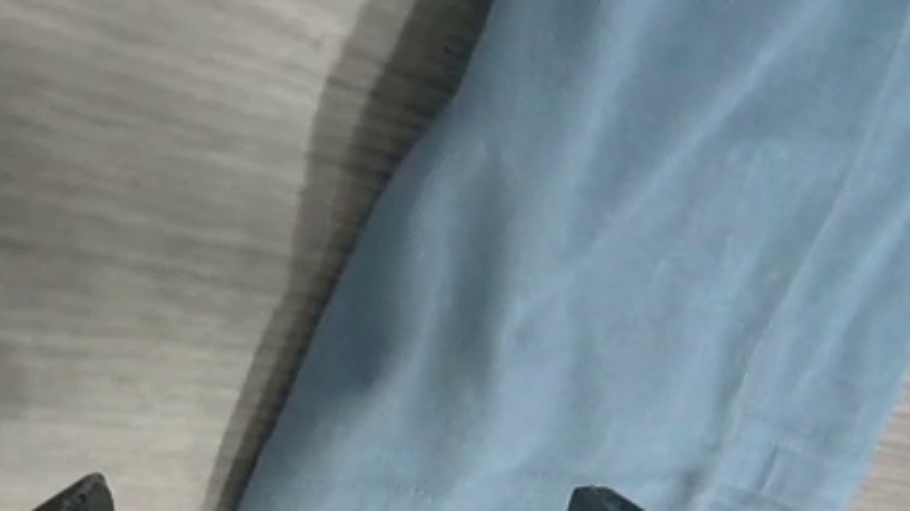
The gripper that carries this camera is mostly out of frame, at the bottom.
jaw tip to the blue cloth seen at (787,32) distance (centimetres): 14.3
